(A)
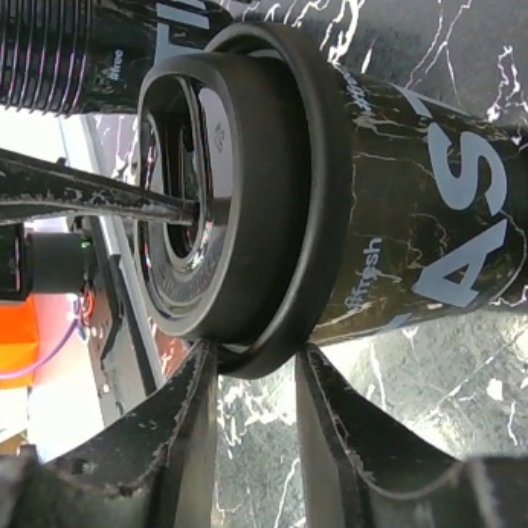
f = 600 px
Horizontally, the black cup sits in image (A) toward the right.
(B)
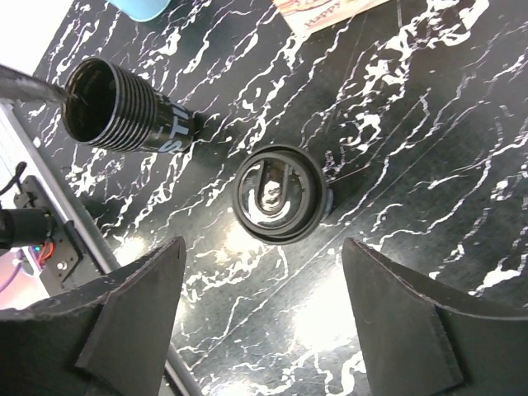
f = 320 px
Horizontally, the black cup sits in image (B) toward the left.
